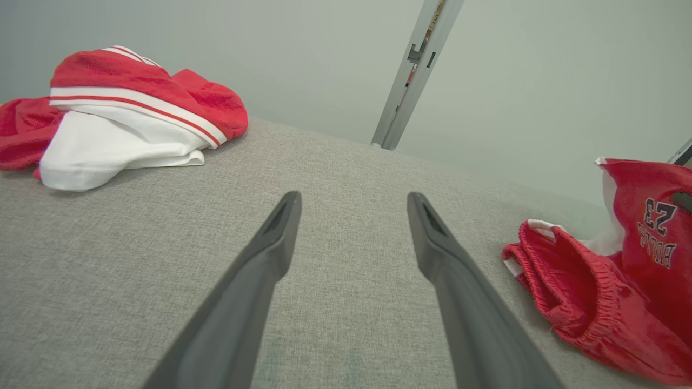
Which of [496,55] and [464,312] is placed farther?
[496,55]

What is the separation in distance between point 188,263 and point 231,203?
0.063 m

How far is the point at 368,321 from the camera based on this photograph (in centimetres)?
18.0

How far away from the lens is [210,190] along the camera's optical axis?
0.232 meters

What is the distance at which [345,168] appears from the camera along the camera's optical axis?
0.327m

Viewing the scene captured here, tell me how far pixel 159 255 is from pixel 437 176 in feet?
1.119

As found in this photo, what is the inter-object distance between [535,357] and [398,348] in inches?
5.56

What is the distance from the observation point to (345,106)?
667 millimetres

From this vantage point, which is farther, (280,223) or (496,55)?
(496,55)

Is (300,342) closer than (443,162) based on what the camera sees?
Yes

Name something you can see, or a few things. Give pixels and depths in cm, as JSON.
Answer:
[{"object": "shorts", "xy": [594, 292], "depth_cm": 20.6}]

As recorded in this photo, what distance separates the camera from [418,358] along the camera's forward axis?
17.1 centimetres

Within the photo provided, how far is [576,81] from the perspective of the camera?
65.9cm

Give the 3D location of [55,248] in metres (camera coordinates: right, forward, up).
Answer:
(-0.188, 0.158, -0.040)

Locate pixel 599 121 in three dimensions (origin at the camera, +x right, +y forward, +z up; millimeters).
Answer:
(729, 730, 186)

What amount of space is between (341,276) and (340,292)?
1.3 centimetres

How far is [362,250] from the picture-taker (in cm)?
22.7

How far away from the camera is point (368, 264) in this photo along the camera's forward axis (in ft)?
0.712
